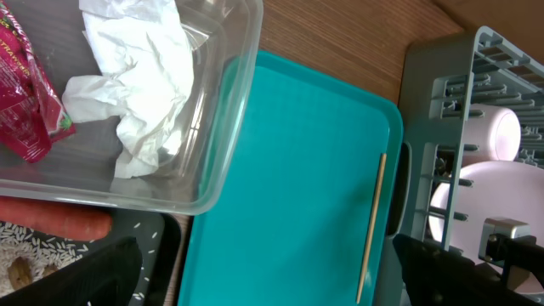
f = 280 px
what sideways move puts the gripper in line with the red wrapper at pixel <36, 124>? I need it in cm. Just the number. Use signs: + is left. 18.5
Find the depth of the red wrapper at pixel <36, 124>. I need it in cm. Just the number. 21.5
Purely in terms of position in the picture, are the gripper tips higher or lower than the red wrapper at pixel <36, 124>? lower
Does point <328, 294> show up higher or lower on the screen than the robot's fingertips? lower
